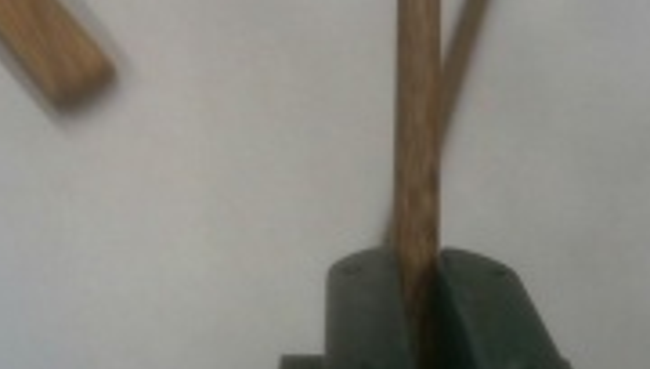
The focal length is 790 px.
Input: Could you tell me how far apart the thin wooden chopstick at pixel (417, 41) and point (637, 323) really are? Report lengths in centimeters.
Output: roughly 9.7 centimeters
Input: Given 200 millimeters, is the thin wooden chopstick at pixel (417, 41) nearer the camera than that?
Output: yep
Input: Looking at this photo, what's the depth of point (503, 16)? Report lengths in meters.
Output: roughly 0.184 meters
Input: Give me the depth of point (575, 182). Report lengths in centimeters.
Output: roughly 16.8 centimeters
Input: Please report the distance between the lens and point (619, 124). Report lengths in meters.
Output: roughly 0.173 meters
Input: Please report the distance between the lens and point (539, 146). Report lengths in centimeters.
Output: roughly 17.2 centimeters
